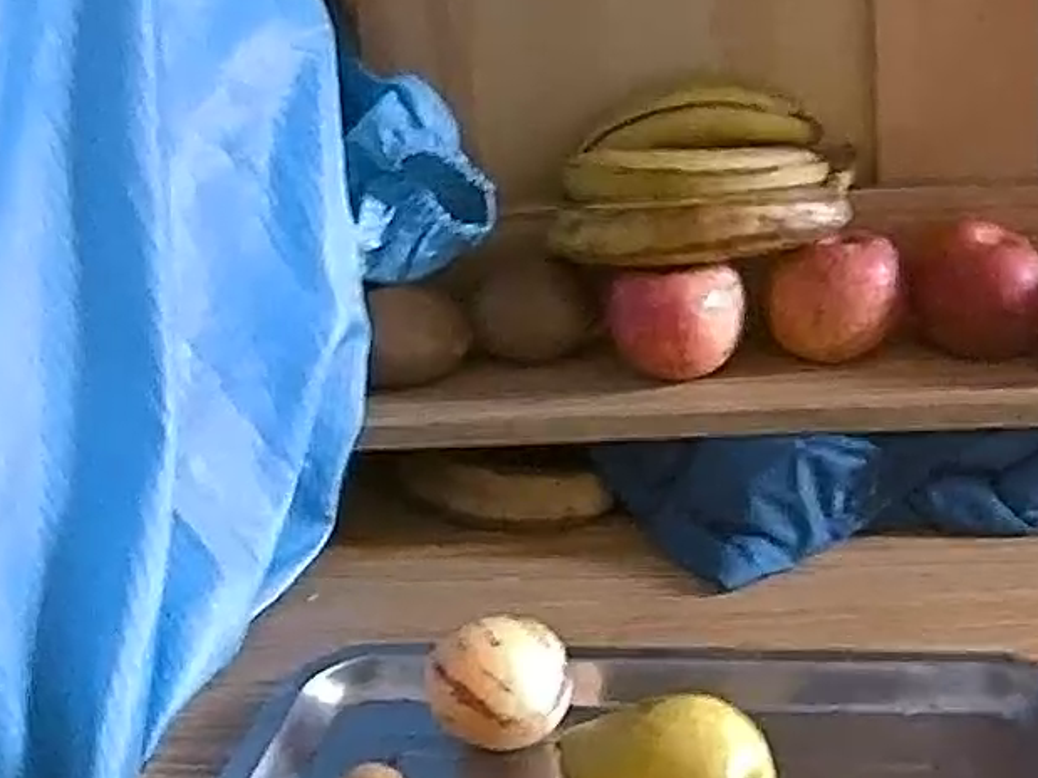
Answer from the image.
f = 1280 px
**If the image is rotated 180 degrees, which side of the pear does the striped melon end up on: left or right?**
right

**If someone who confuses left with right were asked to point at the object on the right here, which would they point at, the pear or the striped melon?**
the striped melon

